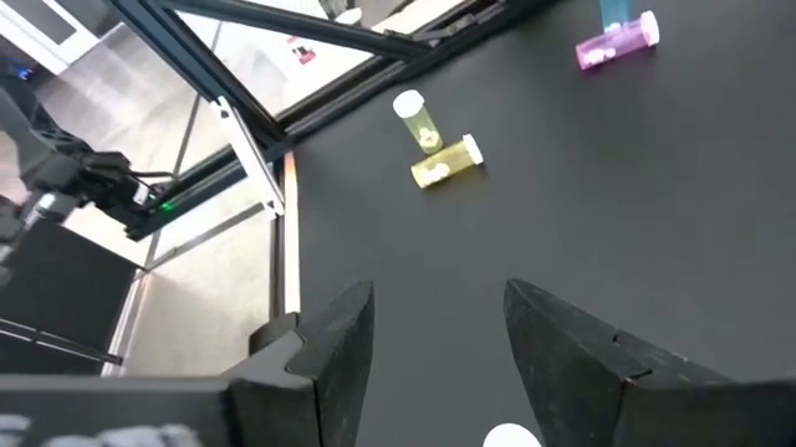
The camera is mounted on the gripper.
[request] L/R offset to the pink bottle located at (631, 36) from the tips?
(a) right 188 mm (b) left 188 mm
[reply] (a)
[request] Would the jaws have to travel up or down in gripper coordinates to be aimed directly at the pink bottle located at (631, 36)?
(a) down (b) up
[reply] (b)
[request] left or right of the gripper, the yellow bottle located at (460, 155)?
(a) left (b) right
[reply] (b)
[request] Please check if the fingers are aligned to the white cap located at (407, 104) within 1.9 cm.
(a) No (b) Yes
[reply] (a)
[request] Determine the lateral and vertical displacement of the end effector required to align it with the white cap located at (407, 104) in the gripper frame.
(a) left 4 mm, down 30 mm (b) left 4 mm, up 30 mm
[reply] (b)
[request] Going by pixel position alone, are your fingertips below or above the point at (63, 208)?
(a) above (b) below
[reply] (b)
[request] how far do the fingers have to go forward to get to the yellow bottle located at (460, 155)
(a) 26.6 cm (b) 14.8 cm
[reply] (a)
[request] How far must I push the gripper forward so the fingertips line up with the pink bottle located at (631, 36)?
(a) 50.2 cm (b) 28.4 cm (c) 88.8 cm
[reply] (b)
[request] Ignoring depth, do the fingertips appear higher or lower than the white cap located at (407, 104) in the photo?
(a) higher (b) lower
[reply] (b)
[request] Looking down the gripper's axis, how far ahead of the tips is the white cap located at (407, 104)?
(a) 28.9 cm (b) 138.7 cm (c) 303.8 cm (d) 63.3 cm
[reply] (a)
